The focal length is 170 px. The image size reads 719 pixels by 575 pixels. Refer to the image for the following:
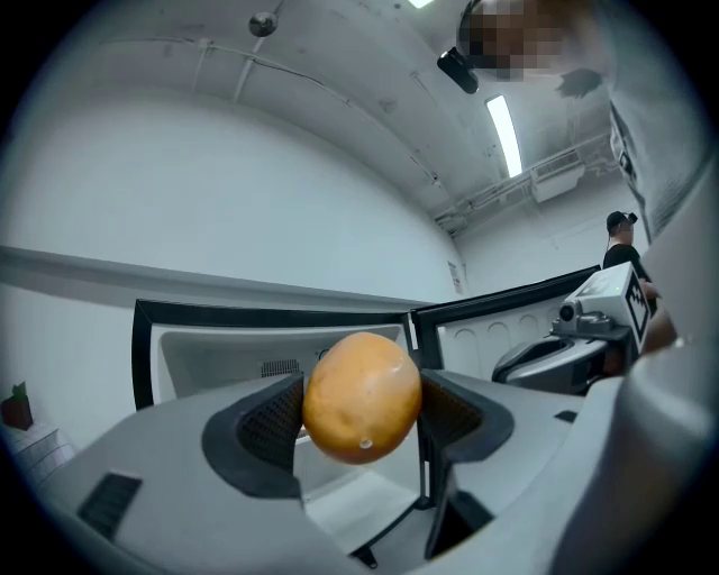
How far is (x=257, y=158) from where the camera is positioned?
910mm

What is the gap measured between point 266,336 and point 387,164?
2412 mm

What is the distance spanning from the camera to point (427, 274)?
6.354 feet

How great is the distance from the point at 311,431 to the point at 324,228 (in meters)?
1.187

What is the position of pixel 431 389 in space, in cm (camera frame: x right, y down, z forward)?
(3.5, 5.0, 7.3)

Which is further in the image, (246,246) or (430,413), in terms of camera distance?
(246,246)

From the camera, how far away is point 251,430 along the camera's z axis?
4.1cm

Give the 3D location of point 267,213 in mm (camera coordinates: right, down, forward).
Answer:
(-547, -433, 879)

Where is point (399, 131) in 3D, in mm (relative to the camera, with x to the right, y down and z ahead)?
(468, -1902, 1611)

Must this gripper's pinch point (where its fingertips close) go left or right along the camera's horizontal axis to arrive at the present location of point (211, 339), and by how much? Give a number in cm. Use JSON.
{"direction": "left", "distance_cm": 16.6}

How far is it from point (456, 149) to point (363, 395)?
292.5 centimetres

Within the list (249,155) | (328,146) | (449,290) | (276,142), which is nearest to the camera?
(249,155)

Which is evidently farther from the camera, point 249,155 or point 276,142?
point 276,142

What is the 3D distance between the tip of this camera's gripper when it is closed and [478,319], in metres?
0.255

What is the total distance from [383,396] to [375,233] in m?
1.545

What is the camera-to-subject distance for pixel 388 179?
209.9 cm

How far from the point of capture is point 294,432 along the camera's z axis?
0.068 m

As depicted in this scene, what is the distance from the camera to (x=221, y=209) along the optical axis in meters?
0.706

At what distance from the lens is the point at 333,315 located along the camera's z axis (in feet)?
0.782

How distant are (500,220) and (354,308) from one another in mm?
3423

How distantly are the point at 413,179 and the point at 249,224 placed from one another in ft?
7.330

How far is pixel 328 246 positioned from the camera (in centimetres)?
110.6

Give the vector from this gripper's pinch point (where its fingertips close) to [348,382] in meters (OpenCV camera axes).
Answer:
(-0.013, -0.011, -0.040)

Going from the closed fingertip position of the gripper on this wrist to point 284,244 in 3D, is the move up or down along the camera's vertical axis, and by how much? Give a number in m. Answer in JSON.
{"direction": "up", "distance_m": 0.301}

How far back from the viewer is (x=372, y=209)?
1.596 m

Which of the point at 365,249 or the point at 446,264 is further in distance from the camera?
the point at 446,264

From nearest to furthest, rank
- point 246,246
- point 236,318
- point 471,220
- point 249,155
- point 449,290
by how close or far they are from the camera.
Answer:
point 236,318
point 246,246
point 249,155
point 449,290
point 471,220
